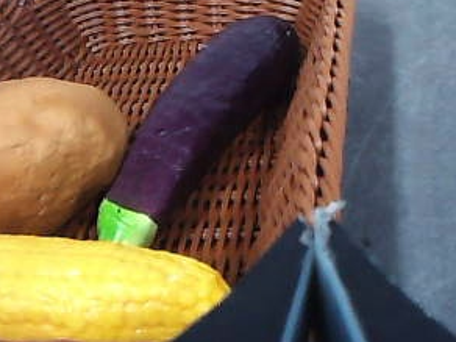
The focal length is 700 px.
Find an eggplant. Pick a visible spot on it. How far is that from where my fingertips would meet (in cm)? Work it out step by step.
Where the fingertips would meet: at (322, 233), depth ≈ 13.4 cm
Eggplant: at (245, 67), depth ≈ 32.8 cm
Ahead = object depth − fingertip depth = 32.8 − 13.4 = 19.4 cm
Right of the fingertips ≈ -3.6 cm
Down from the fingertips ≈ -4.0 cm
Total distance = √(ahead² + right² + down²) = √(19.4² + (-3.6)² + (-4.0)²) = 20.1 cm
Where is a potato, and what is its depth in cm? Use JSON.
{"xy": [7, 155], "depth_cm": 25.1}
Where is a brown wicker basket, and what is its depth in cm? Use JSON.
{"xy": [111, 14], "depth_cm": 41.4}
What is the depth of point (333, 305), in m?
0.105
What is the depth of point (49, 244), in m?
0.231
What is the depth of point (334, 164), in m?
0.230
